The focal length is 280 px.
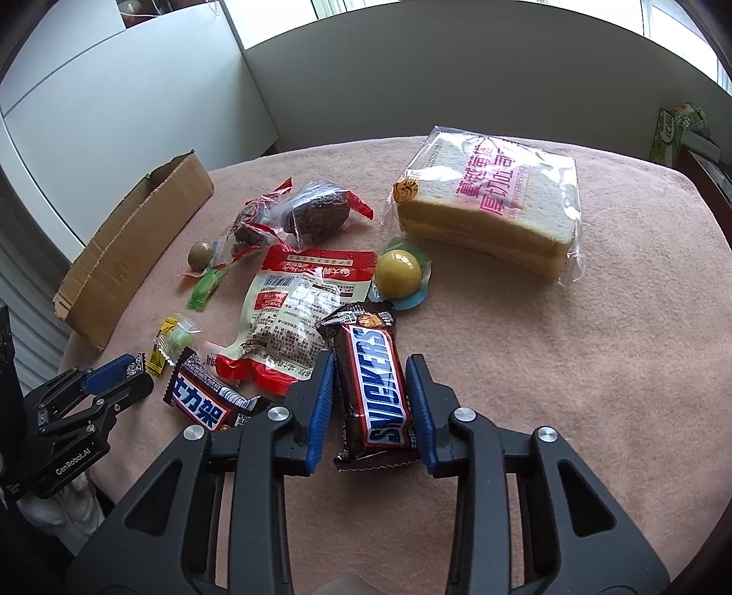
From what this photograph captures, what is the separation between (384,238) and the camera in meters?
0.181

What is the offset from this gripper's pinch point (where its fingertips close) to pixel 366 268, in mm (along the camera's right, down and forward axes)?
(-2, -49, 38)

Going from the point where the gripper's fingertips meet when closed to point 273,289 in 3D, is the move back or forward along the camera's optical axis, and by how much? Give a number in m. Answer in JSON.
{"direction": "forward", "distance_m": 0.032}

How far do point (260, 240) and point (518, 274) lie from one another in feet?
0.549

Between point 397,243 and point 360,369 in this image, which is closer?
point 360,369

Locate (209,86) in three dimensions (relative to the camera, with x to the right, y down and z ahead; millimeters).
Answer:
(-372, -476, 456)

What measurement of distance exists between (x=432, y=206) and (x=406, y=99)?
1.916 ft

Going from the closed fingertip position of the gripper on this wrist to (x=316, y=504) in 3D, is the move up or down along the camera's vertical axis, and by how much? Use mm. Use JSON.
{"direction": "down", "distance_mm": 57}

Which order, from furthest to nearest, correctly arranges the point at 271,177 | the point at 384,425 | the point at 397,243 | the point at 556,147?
1. the point at 271,177
2. the point at 556,147
3. the point at 397,243
4. the point at 384,425

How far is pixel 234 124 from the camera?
0.566 metres

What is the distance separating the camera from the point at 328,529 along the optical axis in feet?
0.284

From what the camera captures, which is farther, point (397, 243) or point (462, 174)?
point (397, 243)

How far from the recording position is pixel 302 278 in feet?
0.554

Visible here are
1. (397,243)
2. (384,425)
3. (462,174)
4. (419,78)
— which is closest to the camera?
(384,425)

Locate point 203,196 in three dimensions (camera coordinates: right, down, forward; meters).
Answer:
(-0.203, -0.116, 0.295)

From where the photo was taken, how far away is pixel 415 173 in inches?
6.07

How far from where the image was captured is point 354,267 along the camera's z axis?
0.559ft

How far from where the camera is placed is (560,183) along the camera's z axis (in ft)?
0.416

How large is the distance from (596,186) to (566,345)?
0.153 meters

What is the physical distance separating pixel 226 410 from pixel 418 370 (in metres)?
0.087

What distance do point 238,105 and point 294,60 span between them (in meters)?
0.186

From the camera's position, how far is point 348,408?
0.311 ft

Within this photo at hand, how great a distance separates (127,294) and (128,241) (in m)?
0.055

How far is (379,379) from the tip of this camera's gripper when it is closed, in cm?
2.7

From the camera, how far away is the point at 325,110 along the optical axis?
24.94 inches

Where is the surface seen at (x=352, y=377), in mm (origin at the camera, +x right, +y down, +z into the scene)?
(-6, 33, 102)
